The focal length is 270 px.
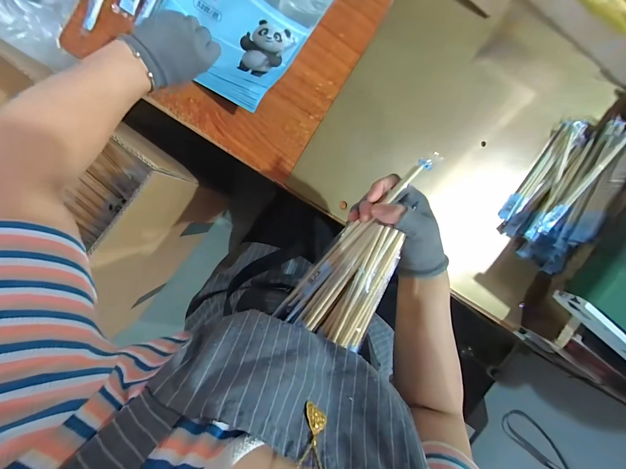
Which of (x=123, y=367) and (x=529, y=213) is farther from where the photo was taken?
(x=529, y=213)

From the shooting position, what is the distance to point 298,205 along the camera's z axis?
482mm

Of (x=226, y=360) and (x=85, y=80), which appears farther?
(x=85, y=80)

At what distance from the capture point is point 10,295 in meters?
0.164

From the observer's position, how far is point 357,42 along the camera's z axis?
442 mm

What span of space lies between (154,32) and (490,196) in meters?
0.601

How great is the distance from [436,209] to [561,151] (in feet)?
0.772

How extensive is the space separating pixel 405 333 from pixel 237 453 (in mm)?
247

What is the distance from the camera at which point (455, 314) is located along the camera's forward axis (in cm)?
106.8

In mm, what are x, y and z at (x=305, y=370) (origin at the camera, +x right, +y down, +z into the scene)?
(-7, 125, 250)

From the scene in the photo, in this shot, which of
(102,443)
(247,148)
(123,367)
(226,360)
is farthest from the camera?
(247,148)

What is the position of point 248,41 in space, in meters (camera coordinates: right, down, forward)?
(-0.098, -0.296, 0.420)

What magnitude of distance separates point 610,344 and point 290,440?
590 millimetres

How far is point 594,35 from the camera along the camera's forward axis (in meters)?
0.464

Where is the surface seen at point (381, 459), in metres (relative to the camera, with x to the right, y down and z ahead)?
(0.055, 0.182, 0.221)

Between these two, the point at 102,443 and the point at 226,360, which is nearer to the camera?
the point at 102,443

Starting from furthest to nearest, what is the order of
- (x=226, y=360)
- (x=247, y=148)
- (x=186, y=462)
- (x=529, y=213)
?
1. (x=529, y=213)
2. (x=247, y=148)
3. (x=226, y=360)
4. (x=186, y=462)

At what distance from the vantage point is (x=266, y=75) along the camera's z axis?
1.346 ft

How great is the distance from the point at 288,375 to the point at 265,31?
472 mm

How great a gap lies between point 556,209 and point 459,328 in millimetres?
744

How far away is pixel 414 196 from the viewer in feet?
1.041

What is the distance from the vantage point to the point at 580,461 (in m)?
0.675

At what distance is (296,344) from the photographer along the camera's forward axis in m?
0.274
